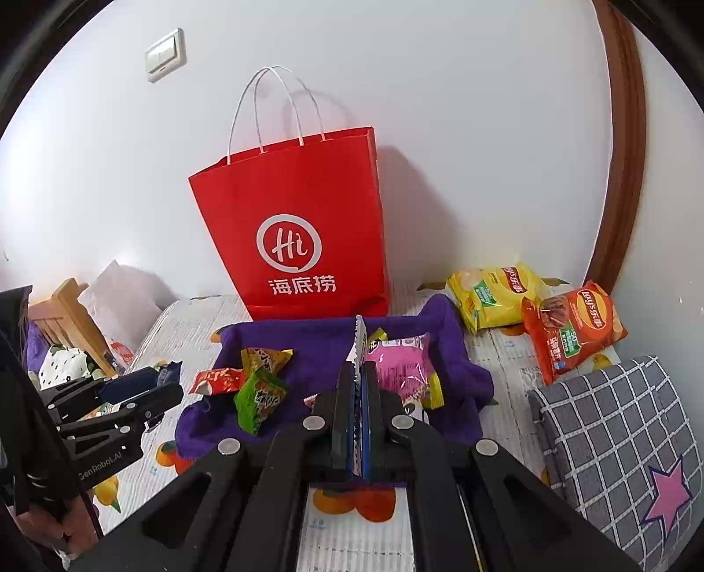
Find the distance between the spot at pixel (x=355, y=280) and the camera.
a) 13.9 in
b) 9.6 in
a

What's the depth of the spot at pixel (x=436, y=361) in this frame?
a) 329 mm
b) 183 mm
a

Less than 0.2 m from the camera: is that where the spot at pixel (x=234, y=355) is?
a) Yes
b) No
b

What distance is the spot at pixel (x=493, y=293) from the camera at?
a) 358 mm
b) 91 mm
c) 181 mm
a

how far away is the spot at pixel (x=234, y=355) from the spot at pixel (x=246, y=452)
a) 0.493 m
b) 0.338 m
b

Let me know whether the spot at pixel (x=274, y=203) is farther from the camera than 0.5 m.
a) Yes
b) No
b

